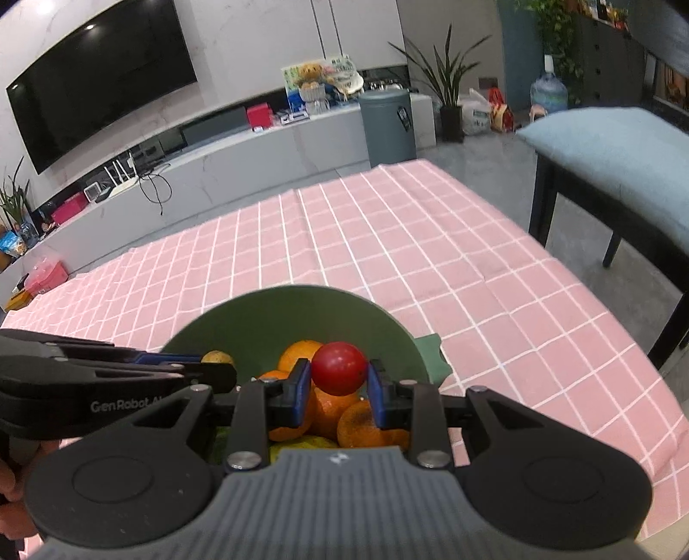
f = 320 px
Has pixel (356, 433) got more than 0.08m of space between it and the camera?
Yes
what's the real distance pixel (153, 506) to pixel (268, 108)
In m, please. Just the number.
1.833
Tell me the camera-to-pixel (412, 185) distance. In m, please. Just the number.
0.497
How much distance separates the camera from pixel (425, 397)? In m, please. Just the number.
0.087
